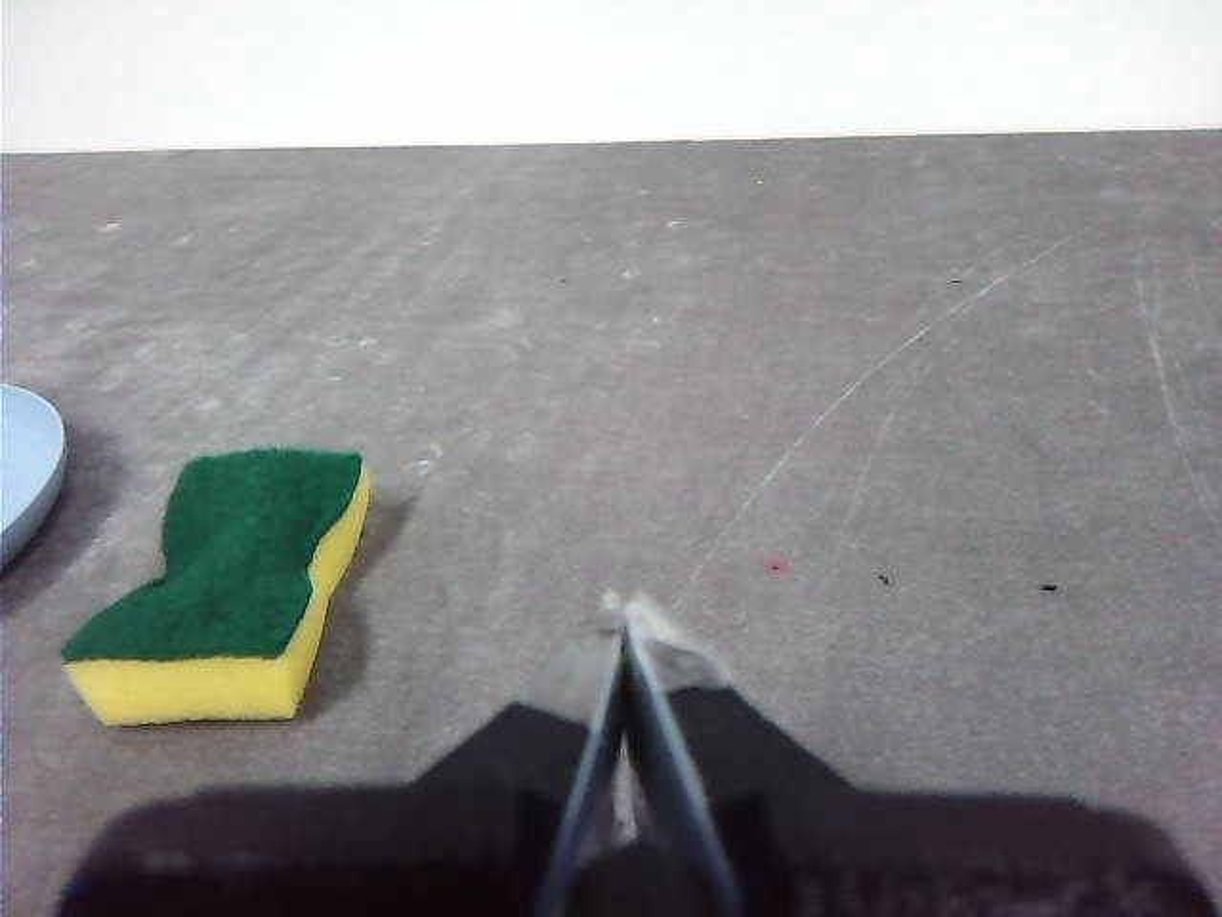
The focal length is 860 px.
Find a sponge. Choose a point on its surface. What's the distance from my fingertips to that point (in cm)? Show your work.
Where the fingertips would meet: pixel (625, 622), depth ≈ 13.4 cm
Sponge: pixel (214, 640), depth ≈ 25.1 cm
Forward = object depth - fingertip depth = 25.1 - 13.4 = 11.7 cm
Right of the fingertips ≈ -11.9 cm
Down from the fingertips ≈ 2.8 cm
Total distance = √(forward² + right² + down²) = √(11.7² + (-11.9)² + 2.8²) = 16.9 cm
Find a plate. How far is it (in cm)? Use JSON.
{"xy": [31, 428], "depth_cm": 37.9}
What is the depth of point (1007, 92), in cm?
69.2
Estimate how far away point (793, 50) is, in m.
0.696
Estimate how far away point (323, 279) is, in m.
0.542
